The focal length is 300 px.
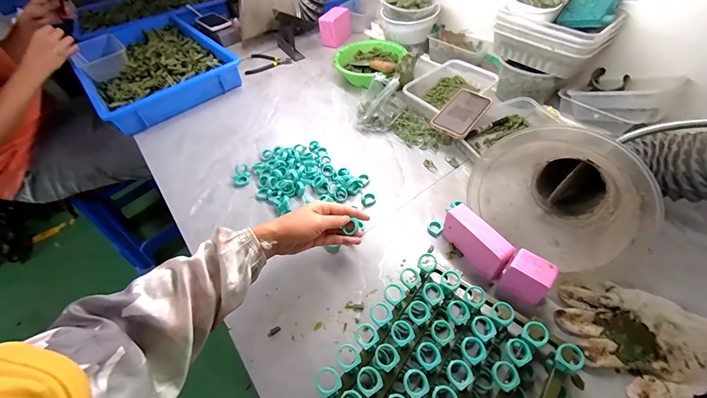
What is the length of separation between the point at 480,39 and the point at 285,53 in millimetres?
622

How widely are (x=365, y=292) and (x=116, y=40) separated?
118.6cm

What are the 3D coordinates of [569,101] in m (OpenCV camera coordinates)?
(0.485, -0.219, 0.683)

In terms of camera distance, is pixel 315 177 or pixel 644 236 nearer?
pixel 644 236

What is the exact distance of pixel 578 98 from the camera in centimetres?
66.9

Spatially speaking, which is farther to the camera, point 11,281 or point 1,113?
point 11,281

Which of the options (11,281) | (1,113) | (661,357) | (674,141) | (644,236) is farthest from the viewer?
(11,281)

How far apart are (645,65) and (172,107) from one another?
1.129 metres

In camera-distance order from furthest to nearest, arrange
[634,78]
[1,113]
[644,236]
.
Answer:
1. [1,113]
2. [634,78]
3. [644,236]

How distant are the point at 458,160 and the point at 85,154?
1.109 m

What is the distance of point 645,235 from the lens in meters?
0.348

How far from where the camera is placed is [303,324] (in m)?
0.453

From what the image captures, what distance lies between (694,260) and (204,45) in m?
1.300

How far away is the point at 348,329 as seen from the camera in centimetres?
44.3

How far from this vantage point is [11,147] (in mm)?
886

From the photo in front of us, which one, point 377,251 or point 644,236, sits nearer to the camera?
point 644,236

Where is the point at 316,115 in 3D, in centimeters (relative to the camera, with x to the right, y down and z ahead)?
(-9.6, -21.3, 77.7)

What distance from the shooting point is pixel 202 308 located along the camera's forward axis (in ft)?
1.199

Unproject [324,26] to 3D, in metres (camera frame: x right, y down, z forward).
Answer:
(-0.094, -0.553, 0.977)

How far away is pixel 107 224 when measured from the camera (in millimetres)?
1206

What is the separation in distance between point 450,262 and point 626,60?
23.86 inches

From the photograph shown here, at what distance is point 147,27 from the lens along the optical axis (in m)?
1.142

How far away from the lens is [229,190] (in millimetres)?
644
